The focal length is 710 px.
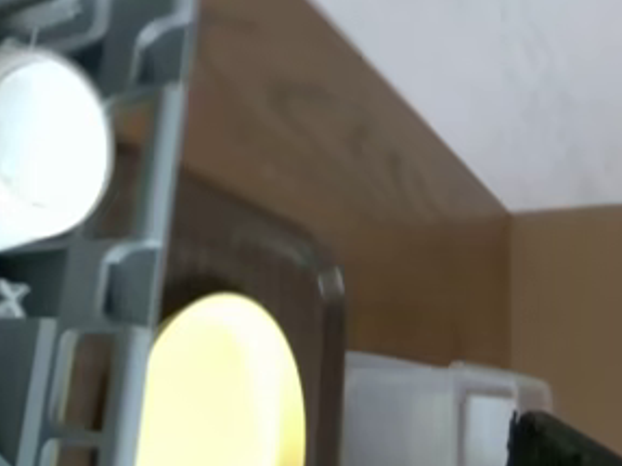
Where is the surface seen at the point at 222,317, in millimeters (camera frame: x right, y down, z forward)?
(-56, 52, 435)

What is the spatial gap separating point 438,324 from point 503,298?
29.3 centimetres

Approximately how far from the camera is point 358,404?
584 mm

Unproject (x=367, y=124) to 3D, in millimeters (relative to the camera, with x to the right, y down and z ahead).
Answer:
(51, -104, 678)

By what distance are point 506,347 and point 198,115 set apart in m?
0.760

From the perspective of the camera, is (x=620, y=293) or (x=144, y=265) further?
(x=620, y=293)

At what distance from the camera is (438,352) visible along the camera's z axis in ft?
2.666

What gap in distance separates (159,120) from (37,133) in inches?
2.92

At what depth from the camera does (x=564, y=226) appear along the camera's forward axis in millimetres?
1112

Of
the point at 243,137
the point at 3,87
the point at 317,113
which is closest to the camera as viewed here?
the point at 3,87

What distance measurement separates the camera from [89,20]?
298 mm

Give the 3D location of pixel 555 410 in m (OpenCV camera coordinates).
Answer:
(0.345, 0.253, 1.062)

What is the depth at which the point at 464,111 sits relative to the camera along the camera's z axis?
0.793 meters

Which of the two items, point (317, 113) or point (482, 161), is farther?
point (482, 161)

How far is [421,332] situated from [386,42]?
306 mm

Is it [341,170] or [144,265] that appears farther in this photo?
[341,170]

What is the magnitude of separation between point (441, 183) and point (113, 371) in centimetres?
66.1

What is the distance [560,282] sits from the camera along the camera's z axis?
3.598 ft

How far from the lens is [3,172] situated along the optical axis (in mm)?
186

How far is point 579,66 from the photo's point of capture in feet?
2.267

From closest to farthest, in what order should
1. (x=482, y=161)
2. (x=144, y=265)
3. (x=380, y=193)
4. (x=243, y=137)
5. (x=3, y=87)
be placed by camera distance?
(x=3, y=87), (x=144, y=265), (x=243, y=137), (x=380, y=193), (x=482, y=161)

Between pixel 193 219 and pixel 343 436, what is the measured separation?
258 millimetres

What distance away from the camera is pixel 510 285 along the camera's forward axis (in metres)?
1.119
